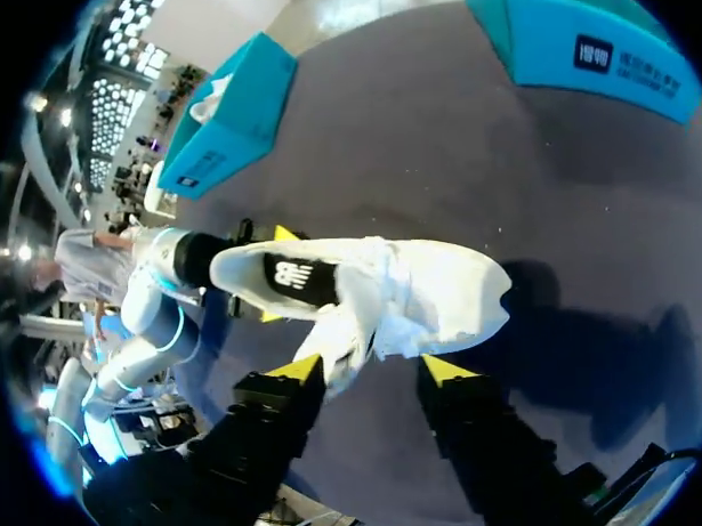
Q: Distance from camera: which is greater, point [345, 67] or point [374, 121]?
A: point [345, 67]
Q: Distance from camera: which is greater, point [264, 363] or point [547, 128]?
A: point [264, 363]
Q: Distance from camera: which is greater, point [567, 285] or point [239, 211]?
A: point [239, 211]
